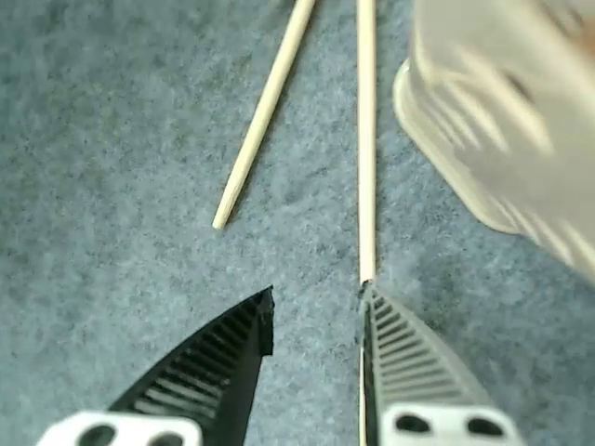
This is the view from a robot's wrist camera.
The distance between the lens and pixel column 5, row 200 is 19.6 centimeters.
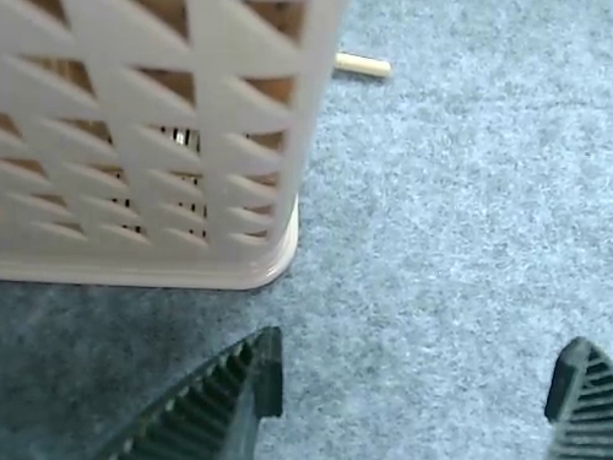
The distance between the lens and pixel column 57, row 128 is 10.2 centimeters.
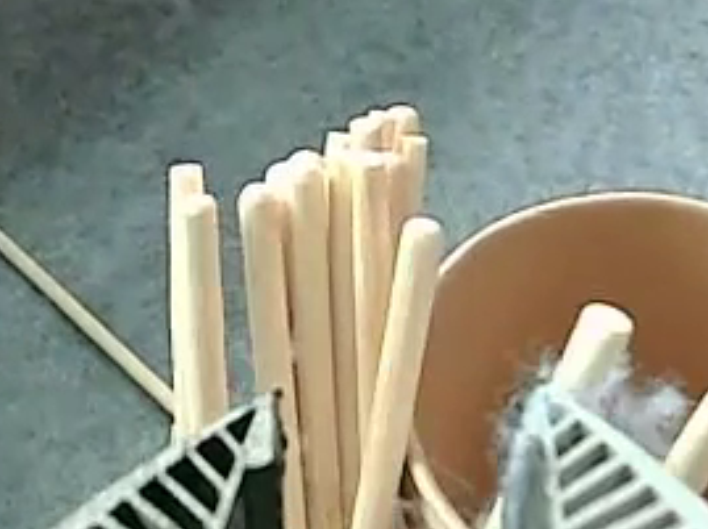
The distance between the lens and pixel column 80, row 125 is 46.9 centimeters.
